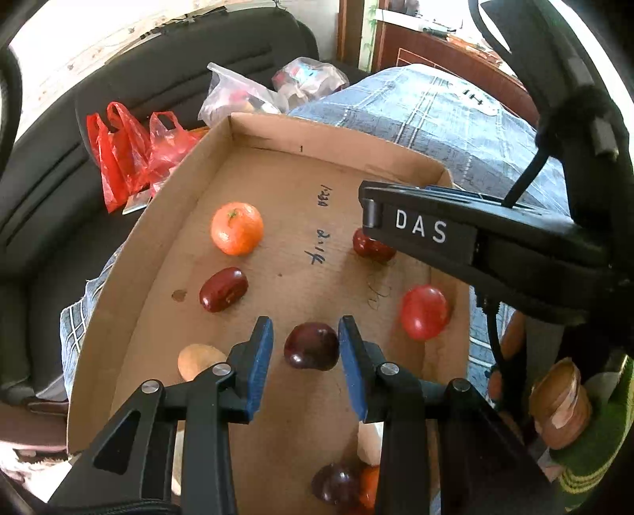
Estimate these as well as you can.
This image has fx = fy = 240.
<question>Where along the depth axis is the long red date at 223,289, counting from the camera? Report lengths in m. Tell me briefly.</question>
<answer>Maybe 0.131 metres.</answer>
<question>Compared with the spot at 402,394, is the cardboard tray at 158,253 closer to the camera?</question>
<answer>nope</answer>
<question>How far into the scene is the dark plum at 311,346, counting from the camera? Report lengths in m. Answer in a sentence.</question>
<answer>The dark plum at 311,346 sits about 0.117 metres away.</answer>
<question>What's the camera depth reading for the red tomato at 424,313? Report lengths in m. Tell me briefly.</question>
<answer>0.127 metres.</answer>
